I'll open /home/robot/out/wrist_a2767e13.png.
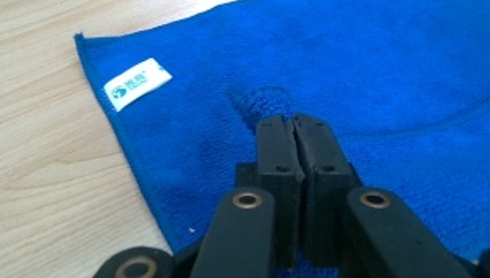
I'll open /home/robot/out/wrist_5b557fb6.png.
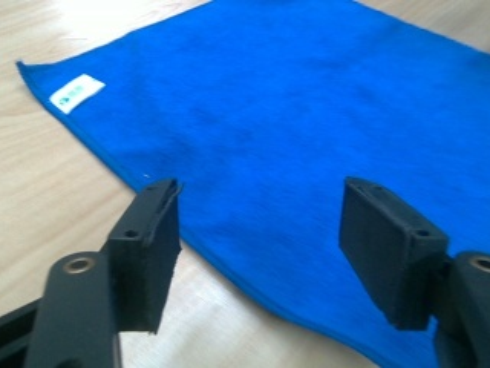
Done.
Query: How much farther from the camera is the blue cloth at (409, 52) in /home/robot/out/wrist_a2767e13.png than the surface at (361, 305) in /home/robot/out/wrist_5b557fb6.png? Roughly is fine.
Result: 0.07 m
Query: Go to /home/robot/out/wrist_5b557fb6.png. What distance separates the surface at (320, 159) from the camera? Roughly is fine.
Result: 0.21 m
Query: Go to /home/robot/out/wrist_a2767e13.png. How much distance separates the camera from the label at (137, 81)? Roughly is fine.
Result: 0.20 m
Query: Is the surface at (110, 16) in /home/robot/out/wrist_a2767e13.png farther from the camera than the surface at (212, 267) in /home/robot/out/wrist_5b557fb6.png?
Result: yes
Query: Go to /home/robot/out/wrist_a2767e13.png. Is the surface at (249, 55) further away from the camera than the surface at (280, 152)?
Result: yes
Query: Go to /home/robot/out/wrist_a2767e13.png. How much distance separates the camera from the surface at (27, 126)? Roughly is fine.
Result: 0.18 m
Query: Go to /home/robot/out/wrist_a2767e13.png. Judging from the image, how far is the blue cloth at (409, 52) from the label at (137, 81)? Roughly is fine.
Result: 0.17 m
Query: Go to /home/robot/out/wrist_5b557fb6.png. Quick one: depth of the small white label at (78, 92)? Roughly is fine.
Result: 0.22 m
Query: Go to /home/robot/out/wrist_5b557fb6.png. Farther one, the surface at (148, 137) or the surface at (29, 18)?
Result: the surface at (29, 18)
